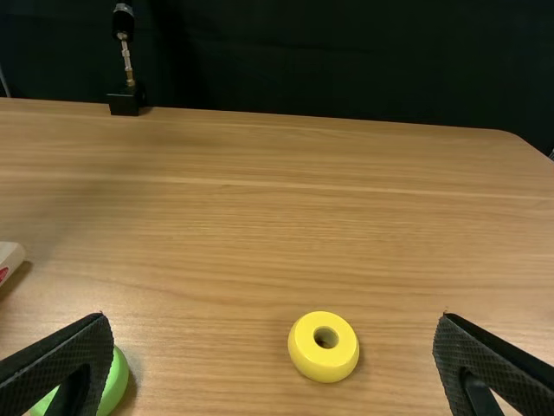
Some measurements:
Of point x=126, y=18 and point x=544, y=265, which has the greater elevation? Point x=126, y=18.
